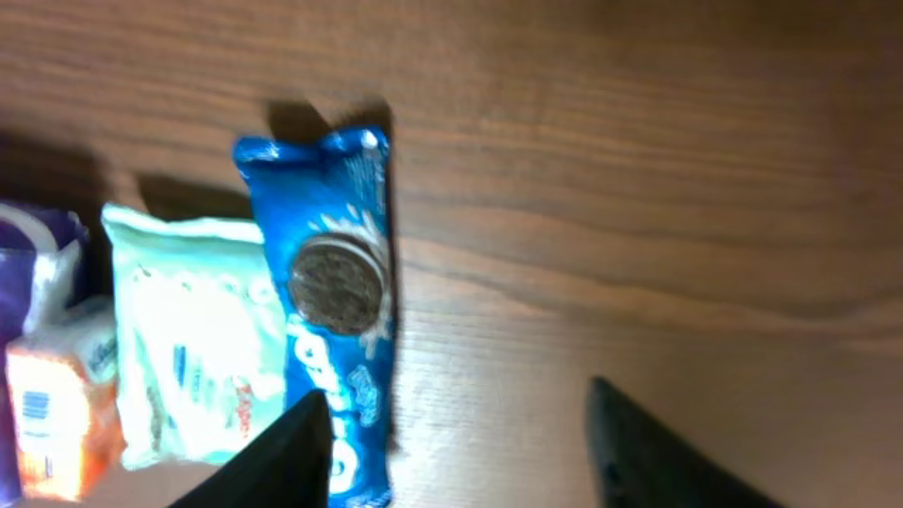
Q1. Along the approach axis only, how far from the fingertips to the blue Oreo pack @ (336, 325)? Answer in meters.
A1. 0.079 meters

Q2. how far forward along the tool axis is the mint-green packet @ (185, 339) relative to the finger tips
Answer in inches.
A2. 3.4 inches

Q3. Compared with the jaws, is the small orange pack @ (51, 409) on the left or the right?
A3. left

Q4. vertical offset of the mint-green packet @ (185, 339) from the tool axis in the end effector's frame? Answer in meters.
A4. down 0.042 meters

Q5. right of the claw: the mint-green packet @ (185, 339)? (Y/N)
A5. N

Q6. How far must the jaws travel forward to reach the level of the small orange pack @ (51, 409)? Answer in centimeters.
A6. 6.6 centimeters

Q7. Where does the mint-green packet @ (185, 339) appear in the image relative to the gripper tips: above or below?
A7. above

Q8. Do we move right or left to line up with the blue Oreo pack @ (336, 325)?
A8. left

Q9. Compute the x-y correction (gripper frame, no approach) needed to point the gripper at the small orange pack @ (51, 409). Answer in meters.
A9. left 0.159 meters, then down 0.062 meters

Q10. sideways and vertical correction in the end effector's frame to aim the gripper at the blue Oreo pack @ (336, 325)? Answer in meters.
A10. left 0.044 meters, then down 0.029 meters

